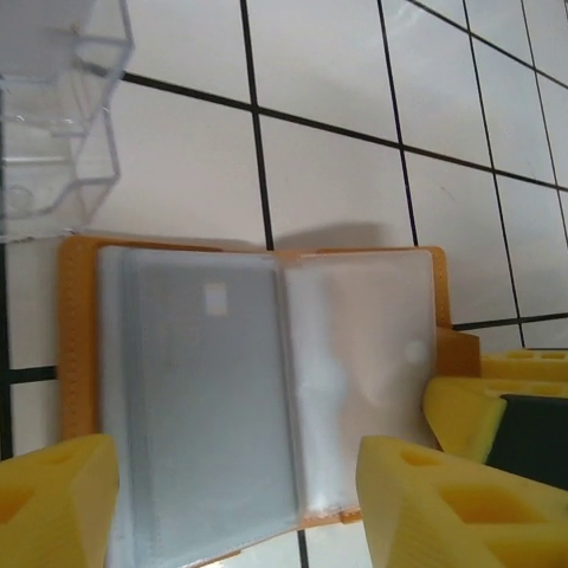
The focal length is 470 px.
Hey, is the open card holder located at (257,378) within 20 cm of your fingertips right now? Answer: Yes
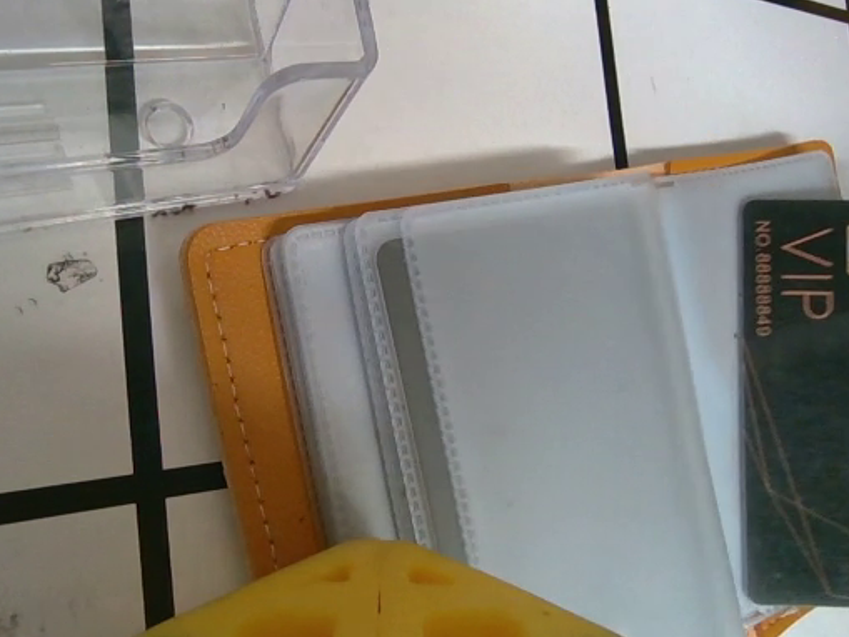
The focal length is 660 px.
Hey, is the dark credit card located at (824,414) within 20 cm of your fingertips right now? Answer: Yes
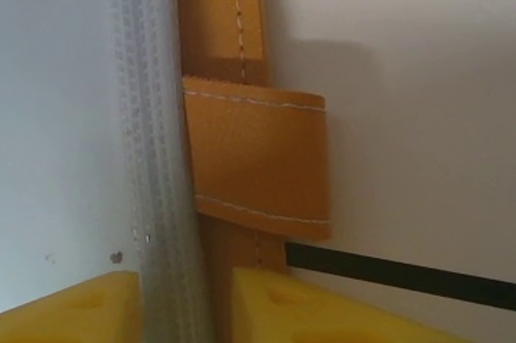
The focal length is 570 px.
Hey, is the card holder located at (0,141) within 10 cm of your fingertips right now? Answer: Yes
